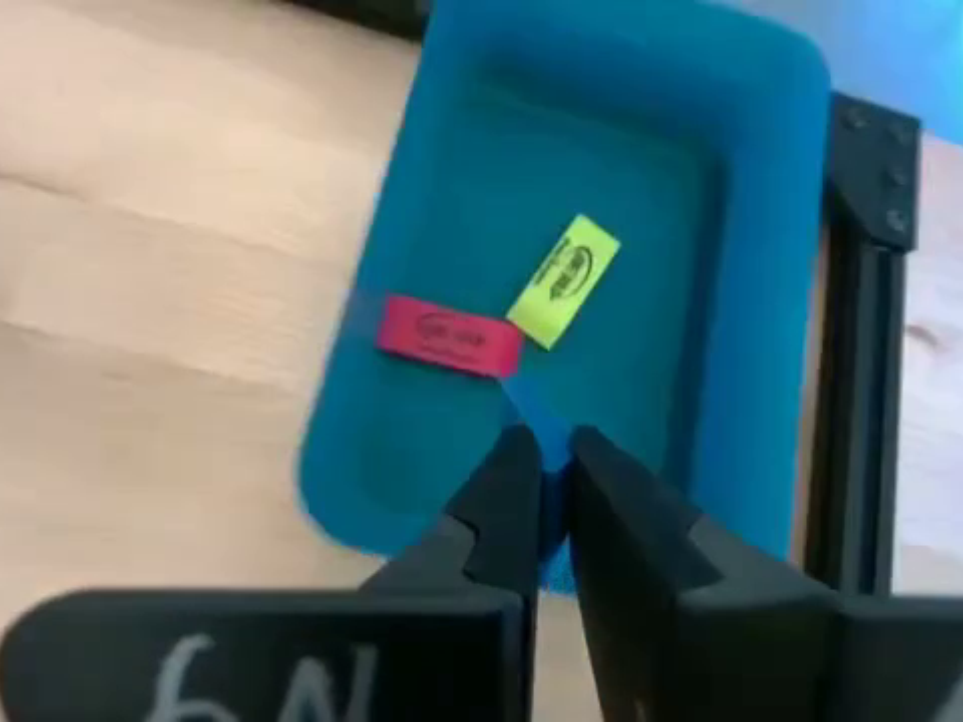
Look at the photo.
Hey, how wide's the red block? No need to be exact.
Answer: around 2 centimeters
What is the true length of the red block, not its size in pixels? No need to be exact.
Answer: around 5 centimeters
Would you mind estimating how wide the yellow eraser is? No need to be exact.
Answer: around 2 centimeters
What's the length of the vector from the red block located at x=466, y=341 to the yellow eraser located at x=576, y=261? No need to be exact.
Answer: around 5 centimeters
